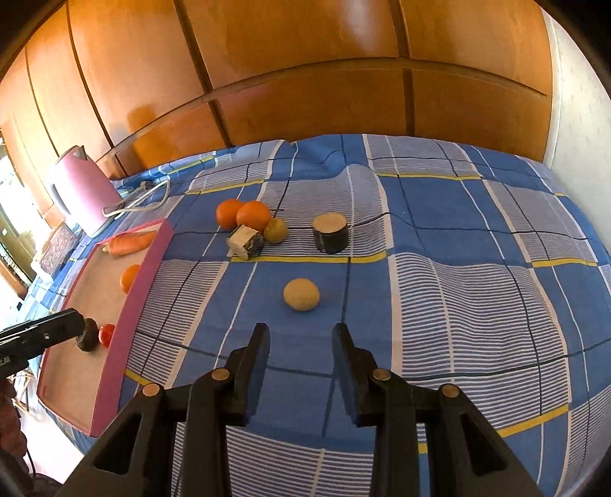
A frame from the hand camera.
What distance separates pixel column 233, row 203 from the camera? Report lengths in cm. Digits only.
27

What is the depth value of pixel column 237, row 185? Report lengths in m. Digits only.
0.36

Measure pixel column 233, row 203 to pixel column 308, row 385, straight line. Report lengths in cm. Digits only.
22

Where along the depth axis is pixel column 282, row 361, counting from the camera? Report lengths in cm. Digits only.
16

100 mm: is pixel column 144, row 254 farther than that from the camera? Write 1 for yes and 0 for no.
1

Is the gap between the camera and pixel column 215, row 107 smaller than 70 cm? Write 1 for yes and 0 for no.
1

